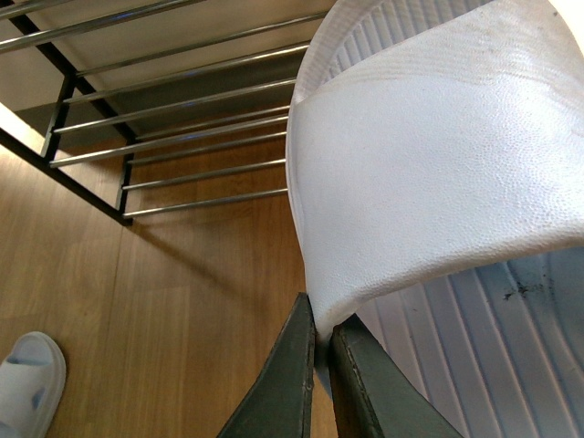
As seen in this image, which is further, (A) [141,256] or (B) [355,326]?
(A) [141,256]

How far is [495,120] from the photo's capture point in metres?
0.072

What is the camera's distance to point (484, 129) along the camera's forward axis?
72 millimetres

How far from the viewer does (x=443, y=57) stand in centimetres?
8.4

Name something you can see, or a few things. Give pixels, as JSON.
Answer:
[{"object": "rack", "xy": [183, 128]}]

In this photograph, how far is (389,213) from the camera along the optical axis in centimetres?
7.6

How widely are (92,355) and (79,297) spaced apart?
0.113 meters

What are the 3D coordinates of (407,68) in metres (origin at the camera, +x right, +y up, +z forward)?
(0.028, 0.038, 0.089)

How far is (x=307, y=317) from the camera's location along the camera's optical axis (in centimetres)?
8.0

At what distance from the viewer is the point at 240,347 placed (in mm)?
580

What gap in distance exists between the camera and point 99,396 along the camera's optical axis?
59.6 cm

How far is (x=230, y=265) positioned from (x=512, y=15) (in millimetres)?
590

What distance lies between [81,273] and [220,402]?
1.221ft

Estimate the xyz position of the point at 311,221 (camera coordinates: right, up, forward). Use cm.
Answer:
(0.5, 0.1, 9.3)

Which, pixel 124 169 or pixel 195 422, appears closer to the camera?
pixel 195 422

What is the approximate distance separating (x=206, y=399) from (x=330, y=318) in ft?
1.837

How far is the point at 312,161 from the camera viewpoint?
0.101m

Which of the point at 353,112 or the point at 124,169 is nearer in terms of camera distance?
the point at 353,112
